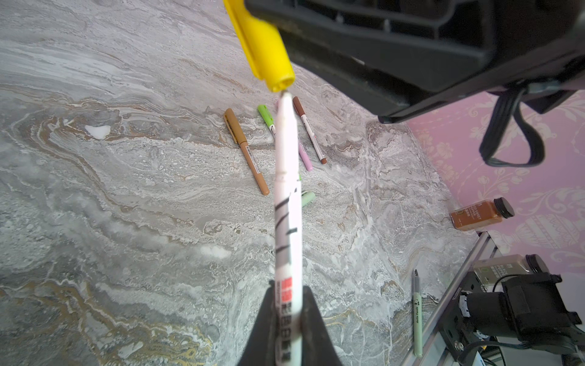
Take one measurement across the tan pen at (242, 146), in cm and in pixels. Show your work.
Physical size ≈ 13.6 cm
Edge pixels: (226, 110), (265, 195)
Size in pixels = sqrt((265 - 226)^2 + (195 - 110)^2) = 94 px
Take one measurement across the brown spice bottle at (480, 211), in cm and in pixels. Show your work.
Physical size ≈ 5.2 cm
Edge pixels: (478, 202), (485, 225)
Size in pixels = sqrt((485 - 478)^2 + (225 - 202)^2) = 24 px
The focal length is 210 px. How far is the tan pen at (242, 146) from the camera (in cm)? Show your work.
Depth = focal length * physical size / size in pixels = 210 * 13.6 / 94 = 30.4 cm
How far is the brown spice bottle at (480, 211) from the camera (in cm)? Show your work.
Depth = focal length * physical size / size in pixels = 210 * 5.2 / 24 = 45.5 cm
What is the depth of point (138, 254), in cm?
19.8
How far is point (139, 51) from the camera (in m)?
0.29
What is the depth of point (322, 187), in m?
0.35
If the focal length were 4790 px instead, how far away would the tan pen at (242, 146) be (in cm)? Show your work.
Depth = focal length * physical size / size in pixels = 4790 * 13.6 / 94 = 693.0 cm
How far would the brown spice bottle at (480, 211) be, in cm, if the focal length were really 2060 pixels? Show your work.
Depth = focal length * physical size / size in pixels = 2060 * 5.2 / 24 = 446.3 cm
